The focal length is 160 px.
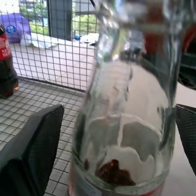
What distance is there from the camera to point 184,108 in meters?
0.08

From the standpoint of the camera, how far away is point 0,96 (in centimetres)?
27.5

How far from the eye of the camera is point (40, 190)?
0.219 ft

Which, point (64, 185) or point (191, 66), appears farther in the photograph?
point (64, 185)

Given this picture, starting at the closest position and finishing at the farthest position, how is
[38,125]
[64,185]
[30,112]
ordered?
[38,125] → [64,185] → [30,112]

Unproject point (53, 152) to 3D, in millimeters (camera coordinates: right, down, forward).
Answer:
(-22, 27, 80)

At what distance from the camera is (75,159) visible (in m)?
0.07

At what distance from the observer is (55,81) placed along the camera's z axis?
13.38 inches

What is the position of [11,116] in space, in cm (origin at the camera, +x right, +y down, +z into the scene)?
(-12.9, 2.8, 24.5)

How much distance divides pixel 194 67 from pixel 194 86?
15 mm

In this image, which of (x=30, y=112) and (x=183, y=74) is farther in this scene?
(x=30, y=112)

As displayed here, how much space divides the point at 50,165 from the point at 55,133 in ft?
0.05

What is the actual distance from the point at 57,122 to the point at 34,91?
0.24 metres

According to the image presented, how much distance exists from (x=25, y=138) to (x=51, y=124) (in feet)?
0.06

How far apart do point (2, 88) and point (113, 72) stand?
24.6 centimetres

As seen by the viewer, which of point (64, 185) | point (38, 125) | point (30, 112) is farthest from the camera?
point (30, 112)

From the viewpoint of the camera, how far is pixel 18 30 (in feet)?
1.60

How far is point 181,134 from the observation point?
0.09 m

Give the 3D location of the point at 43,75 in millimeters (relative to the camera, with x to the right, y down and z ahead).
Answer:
(-119, -49, 355)

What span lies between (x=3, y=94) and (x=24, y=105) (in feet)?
0.13

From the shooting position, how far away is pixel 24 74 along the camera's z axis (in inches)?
13.53

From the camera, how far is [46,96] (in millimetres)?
295
